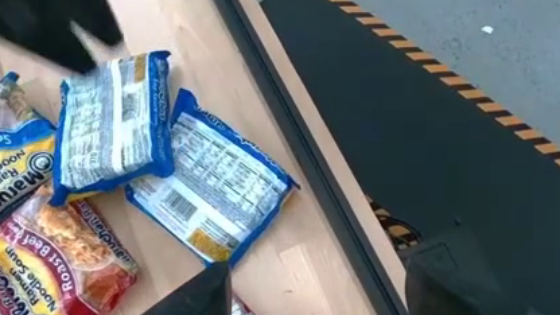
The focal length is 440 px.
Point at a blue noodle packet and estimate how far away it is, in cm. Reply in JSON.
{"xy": [216, 203], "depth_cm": 36.4}
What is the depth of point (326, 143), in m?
0.387
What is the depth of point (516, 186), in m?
1.166
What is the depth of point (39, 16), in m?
0.206
